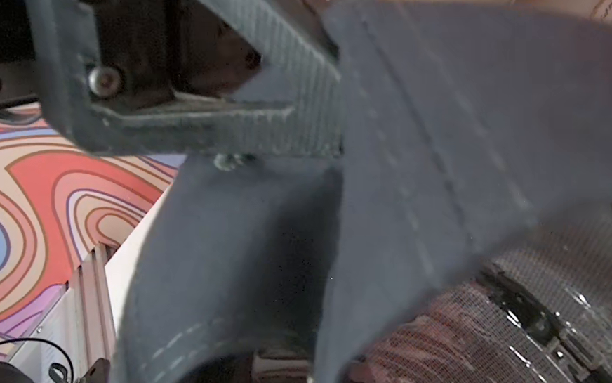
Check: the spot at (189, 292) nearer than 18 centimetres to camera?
Yep.
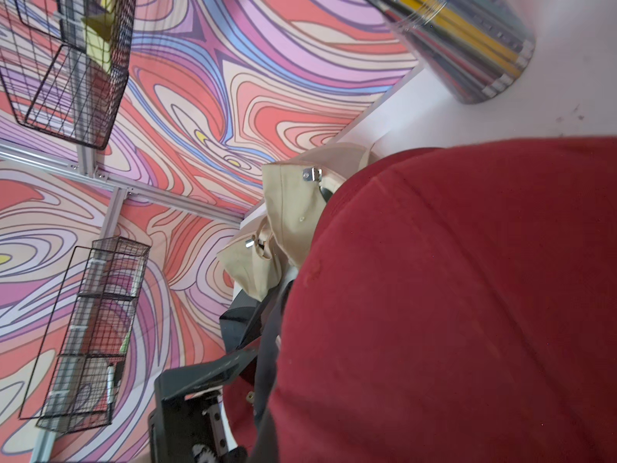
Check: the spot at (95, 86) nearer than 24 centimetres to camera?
Nope.
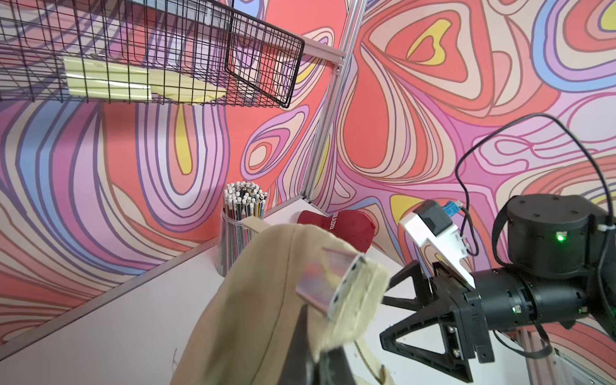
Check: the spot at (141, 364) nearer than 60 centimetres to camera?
Yep.
